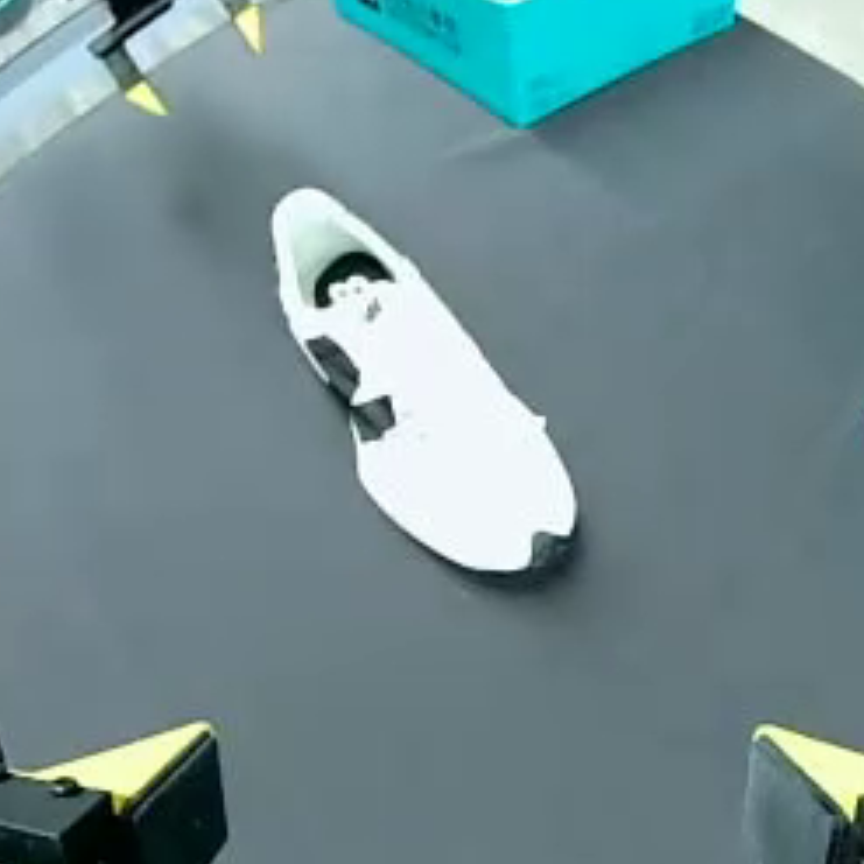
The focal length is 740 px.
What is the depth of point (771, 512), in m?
0.452
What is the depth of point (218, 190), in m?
0.647
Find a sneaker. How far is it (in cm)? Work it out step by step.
Location: (418, 400)
Endpoints: (353, 439), (470, 339)
Size in the image = √((470 − 353)² + (439 − 339)²) = 154 px
Physical size ≈ 9.6 cm
Depth = focal length × physical size / size in the image = 740 × 9.6 / 154 = 46.1 cm
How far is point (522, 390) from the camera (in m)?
0.510
